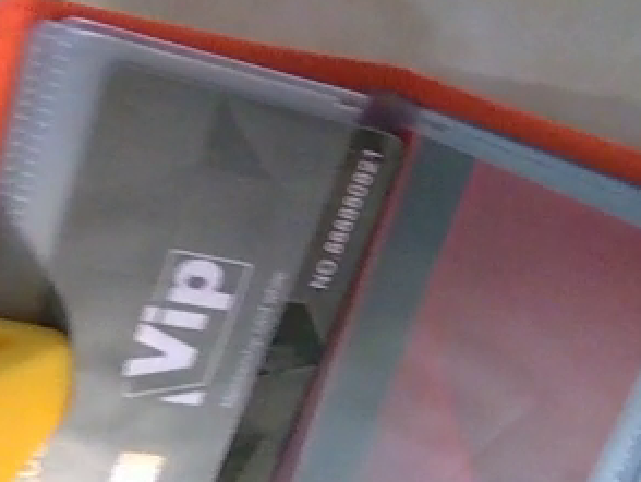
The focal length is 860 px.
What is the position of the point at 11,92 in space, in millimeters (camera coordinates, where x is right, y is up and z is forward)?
(-46, 22, 122)

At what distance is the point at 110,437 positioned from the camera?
149mm

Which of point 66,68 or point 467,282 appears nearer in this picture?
point 66,68

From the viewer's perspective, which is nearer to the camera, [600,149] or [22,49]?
[22,49]

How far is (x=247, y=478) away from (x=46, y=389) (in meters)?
0.05

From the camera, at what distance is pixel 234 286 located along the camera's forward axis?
0.481 feet

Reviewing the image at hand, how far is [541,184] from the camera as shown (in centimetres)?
14.1

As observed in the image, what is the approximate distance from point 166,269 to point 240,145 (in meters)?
0.02

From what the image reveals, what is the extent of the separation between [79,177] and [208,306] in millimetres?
33

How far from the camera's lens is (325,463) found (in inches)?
6.50

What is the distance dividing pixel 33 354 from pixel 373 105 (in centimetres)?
7.2

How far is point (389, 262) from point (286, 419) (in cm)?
3.6

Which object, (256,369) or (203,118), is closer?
(203,118)

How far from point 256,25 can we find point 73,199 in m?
0.07

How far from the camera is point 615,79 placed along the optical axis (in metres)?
0.14

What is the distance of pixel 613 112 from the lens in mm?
145

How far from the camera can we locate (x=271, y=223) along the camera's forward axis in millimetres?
144

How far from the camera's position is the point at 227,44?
139 mm

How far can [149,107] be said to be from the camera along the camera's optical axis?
128mm

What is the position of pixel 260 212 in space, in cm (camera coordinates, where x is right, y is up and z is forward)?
(-1.0, 0.5, 14.2)

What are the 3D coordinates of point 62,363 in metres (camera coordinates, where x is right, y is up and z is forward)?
(-0.042, -0.020, 0.136)
